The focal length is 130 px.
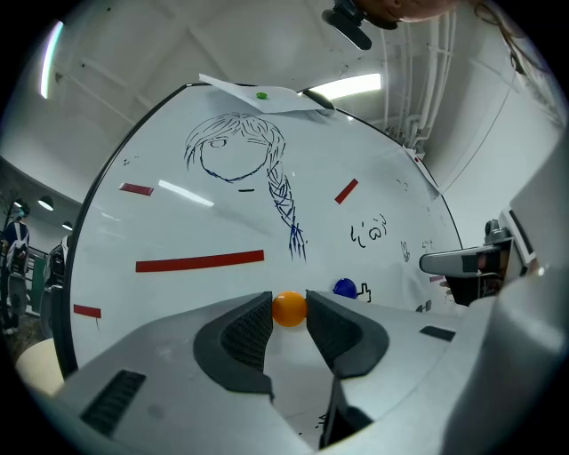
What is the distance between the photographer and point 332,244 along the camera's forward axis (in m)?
0.151

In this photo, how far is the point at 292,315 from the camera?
10.7 cm

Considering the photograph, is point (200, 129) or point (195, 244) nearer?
point (195, 244)

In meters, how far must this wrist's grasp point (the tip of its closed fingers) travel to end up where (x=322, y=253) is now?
0.052

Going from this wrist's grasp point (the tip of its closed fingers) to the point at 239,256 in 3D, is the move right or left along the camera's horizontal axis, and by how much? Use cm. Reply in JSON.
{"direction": "left", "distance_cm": 5.2}

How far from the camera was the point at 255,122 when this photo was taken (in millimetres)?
210

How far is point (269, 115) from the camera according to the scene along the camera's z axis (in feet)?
0.764

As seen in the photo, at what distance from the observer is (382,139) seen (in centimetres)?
39.9

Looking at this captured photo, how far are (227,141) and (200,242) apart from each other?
0.153 meters

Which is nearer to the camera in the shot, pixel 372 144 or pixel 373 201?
pixel 373 201

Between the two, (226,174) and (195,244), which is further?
(226,174)

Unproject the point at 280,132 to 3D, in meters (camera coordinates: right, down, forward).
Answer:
(-0.011, -0.170, 0.213)

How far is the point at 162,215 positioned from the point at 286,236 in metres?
0.135

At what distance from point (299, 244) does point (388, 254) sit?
0.145 m

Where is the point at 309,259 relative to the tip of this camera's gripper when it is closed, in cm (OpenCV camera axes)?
(1.6, -2.0, 2.7)

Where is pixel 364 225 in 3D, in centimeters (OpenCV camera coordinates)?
(11.4, -0.2, 18.0)

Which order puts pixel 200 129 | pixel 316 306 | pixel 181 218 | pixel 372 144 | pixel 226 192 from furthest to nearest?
pixel 372 144
pixel 200 129
pixel 226 192
pixel 181 218
pixel 316 306

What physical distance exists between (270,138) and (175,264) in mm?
220

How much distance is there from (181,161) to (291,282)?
0.653 ft

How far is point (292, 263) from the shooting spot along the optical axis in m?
0.130

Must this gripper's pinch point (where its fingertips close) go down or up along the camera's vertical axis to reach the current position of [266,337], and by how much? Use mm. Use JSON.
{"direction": "down", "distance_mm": 38}

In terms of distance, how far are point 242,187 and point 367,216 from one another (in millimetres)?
183

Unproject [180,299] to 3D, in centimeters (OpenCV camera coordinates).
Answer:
(-9.2, 6.3, 8.9)

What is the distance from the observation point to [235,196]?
0.464 feet

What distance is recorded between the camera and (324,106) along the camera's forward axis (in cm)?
28.9

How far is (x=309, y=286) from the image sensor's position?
126mm

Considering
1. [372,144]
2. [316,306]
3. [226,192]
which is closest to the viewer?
[316,306]
